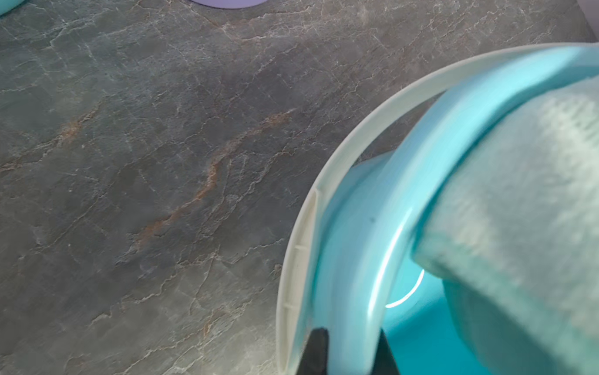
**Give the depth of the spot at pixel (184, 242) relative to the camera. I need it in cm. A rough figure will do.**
26 cm

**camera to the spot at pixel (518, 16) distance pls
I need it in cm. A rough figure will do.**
38 cm

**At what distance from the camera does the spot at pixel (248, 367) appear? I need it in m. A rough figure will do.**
0.25 m

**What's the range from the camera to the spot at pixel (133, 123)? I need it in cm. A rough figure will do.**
27 cm

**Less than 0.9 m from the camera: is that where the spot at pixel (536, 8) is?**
Yes

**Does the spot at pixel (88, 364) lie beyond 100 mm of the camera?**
Yes

